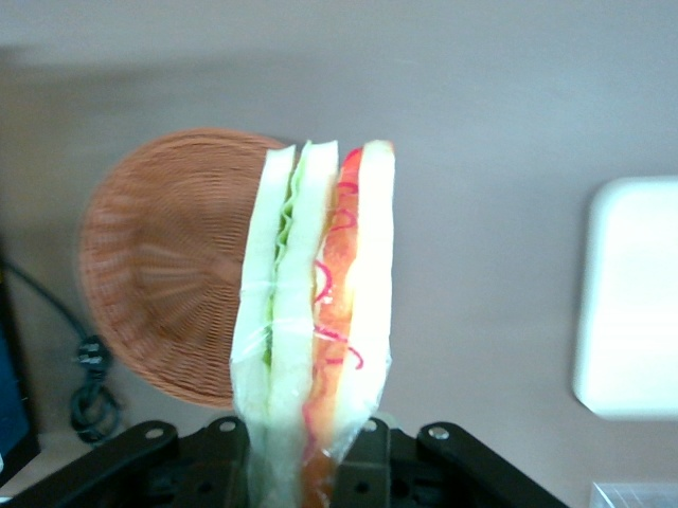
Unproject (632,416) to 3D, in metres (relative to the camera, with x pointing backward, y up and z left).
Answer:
(-0.479, -0.184, -0.341)

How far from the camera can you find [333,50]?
0.412m

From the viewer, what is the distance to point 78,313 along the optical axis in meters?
0.492

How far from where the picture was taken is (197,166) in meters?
0.428

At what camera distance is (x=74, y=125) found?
0.442 m

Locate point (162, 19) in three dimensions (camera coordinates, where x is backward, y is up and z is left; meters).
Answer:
(-0.414, 0.244, 0.182)

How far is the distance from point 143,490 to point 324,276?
3.04 inches

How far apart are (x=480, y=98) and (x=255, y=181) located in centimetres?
24.6

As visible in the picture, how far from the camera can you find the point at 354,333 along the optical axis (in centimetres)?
12.9

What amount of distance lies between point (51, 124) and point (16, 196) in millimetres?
95

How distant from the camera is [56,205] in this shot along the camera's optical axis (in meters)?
0.464

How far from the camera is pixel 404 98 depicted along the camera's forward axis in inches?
16.46

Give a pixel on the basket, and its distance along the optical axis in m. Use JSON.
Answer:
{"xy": [160, 276], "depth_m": 0.469}

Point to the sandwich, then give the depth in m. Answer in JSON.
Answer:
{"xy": [319, 318], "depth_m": 0.133}

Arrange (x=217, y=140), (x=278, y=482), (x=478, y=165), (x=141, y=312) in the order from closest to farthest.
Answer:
(x=278, y=482) < (x=217, y=140) < (x=478, y=165) < (x=141, y=312)

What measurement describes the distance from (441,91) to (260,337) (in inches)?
14.30

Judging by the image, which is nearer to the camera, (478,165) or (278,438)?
(278,438)

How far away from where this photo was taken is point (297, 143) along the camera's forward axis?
0.433 metres

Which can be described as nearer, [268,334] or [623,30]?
[268,334]
